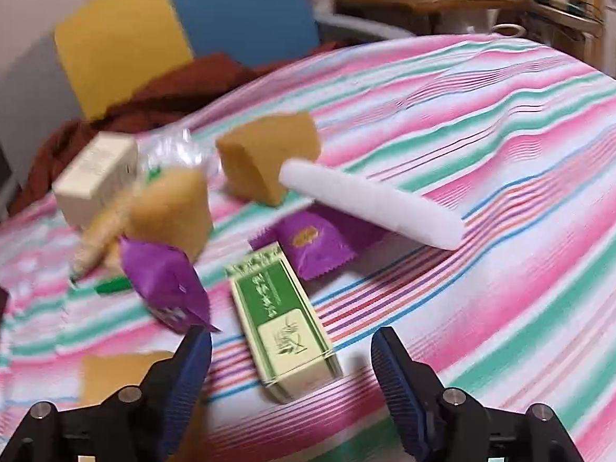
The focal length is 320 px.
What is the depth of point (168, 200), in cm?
17.7
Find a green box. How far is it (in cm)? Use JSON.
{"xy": [283, 319], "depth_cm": 13.4}
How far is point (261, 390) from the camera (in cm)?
14.3
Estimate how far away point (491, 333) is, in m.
0.13
